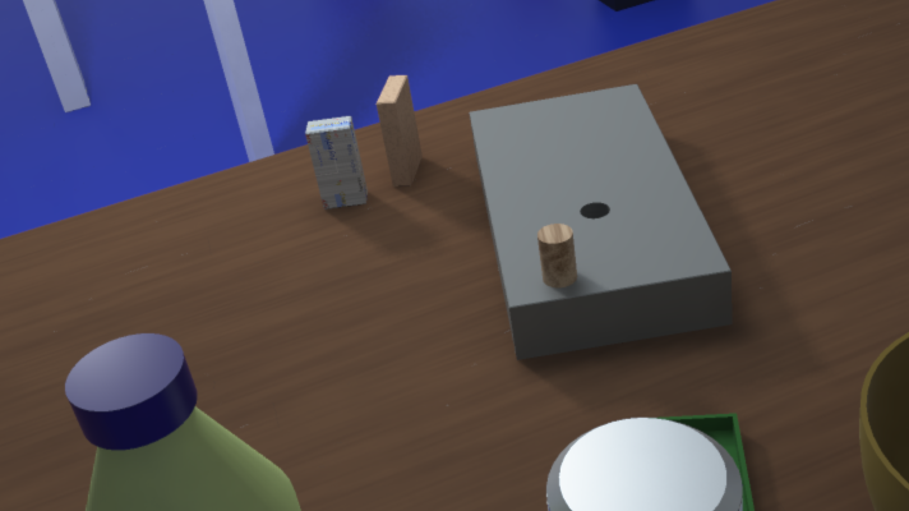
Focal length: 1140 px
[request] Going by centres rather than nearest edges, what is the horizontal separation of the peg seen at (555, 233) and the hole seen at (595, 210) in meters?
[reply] About 0.062 m
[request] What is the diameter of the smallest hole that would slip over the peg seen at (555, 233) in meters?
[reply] About 0.017 m
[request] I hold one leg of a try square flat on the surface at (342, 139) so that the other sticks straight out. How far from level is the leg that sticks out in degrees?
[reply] About 0°
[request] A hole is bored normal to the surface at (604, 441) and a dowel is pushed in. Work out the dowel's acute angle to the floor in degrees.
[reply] About 90°
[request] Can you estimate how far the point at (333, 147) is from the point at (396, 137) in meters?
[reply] About 0.040 m
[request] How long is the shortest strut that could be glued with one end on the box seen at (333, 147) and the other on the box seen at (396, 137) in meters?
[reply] About 0.016 m
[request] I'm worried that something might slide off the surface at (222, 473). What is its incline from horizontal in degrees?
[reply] About 65°
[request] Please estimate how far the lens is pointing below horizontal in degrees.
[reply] About 34°
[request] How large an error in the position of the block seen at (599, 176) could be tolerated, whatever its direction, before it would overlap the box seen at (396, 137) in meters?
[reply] About 0.037 m
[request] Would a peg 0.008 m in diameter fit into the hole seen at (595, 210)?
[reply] Yes
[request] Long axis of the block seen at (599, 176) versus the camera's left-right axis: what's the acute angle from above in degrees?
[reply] About 85°
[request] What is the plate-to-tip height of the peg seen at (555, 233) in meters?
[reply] About 0.026 m
